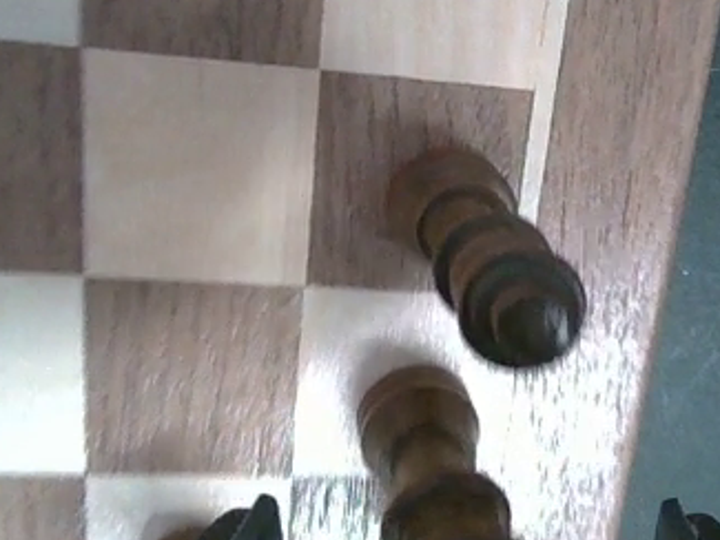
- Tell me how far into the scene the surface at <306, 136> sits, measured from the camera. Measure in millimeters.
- I'd say 119 millimeters.
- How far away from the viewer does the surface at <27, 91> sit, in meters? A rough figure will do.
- Close to 0.11 meters.
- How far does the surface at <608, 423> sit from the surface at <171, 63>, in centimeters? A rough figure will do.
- Somewhere around 8 centimeters.
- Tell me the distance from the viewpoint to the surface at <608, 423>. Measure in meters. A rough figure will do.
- Its depth is about 0.14 meters.
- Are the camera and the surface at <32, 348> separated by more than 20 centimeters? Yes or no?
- no
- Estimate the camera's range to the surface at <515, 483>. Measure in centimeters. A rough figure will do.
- It's 14 centimeters away.
